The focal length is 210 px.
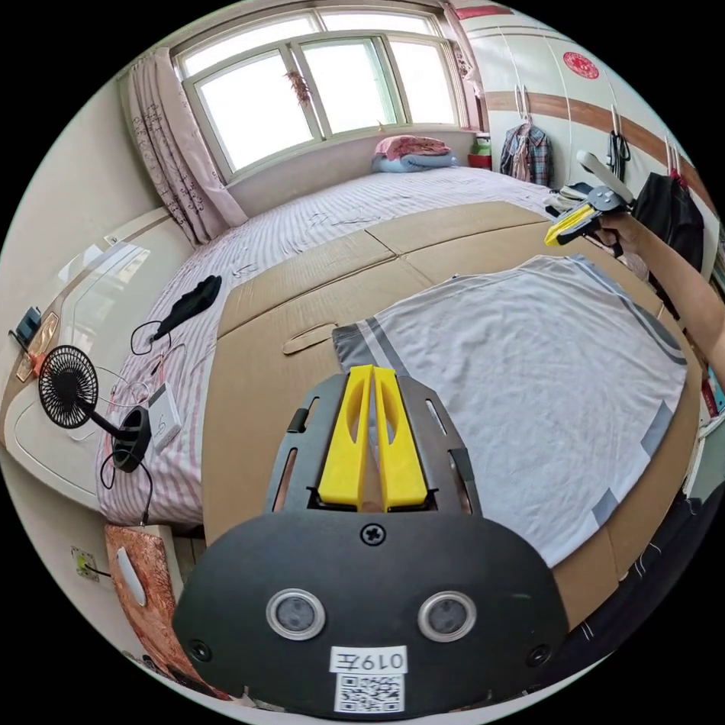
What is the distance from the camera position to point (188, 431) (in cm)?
39.6

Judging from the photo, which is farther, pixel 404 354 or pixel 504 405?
pixel 404 354

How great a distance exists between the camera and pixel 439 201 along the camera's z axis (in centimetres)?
91.0

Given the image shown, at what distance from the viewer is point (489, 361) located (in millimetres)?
312

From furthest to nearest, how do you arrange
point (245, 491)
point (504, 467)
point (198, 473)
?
1. point (198, 473)
2. point (245, 491)
3. point (504, 467)

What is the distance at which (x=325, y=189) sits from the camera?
5.996ft

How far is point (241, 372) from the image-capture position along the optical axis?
1.491ft

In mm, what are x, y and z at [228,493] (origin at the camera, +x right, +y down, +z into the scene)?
(-233, 223, 286)

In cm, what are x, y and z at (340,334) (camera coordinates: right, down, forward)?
(-4.2, -5.5, 41.5)

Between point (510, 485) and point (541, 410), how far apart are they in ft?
0.393

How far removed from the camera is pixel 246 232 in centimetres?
146.1

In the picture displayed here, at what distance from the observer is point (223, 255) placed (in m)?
1.229

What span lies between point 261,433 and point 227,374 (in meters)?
0.218

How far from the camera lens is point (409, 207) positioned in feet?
3.064

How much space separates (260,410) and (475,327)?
430 millimetres

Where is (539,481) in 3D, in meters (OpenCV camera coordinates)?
(0.228, 0.151, 0.190)

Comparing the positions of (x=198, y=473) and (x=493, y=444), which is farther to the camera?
(x=198, y=473)

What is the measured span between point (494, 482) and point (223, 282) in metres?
1.228

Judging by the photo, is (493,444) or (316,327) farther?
(316,327)

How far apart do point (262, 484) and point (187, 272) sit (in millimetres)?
1813

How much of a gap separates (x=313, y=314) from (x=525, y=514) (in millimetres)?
549

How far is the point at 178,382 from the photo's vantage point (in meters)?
0.524

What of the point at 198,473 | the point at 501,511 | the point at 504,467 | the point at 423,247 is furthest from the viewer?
the point at 423,247
